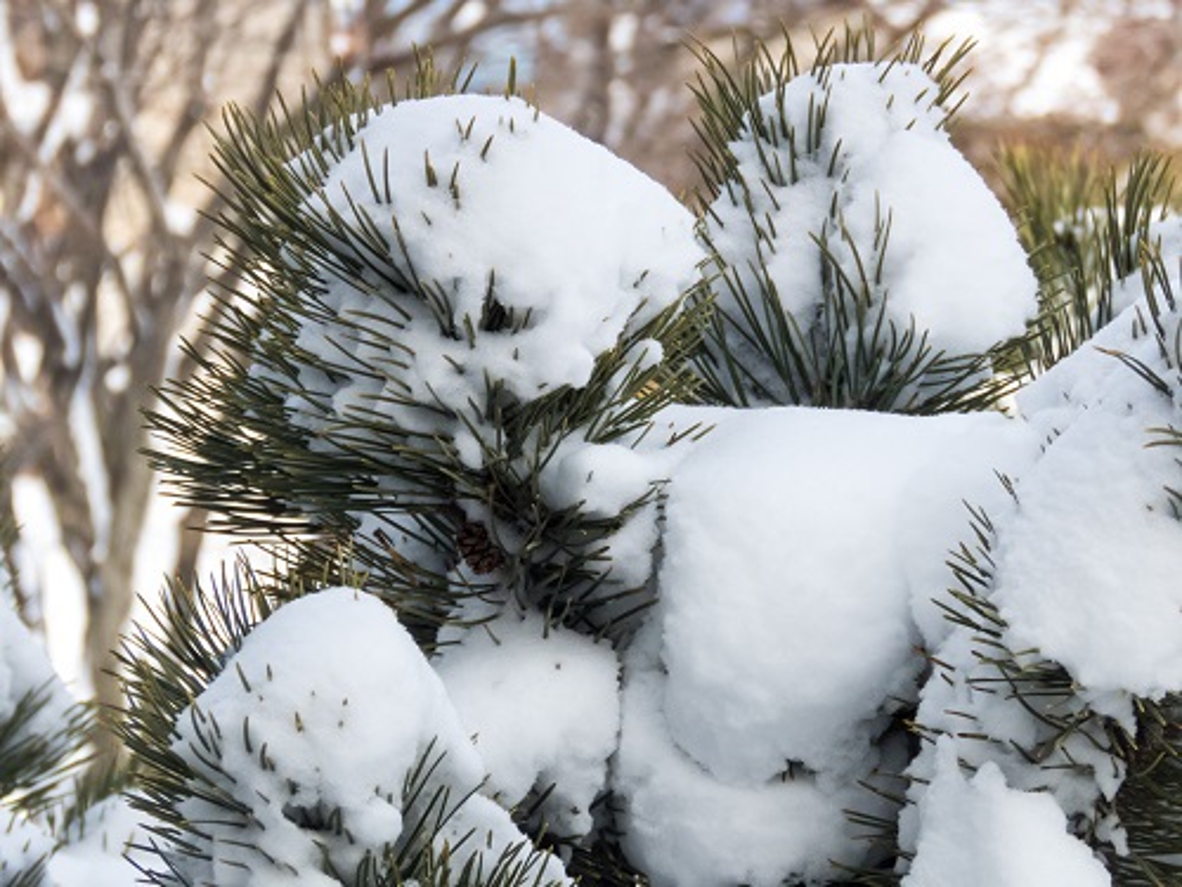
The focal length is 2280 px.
Seen from the camera, the clump of snow @ (488,261) lies at a depth of 91.3 centimeters.
The clump of snow @ (488,261) and pixel (563,285) are 3.2 centimeters apart.
The camera's distance to pixel (1124,566) comes out to 85.1 centimeters.
The range from the camera to pixel (563,285) is 91.9 centimeters.
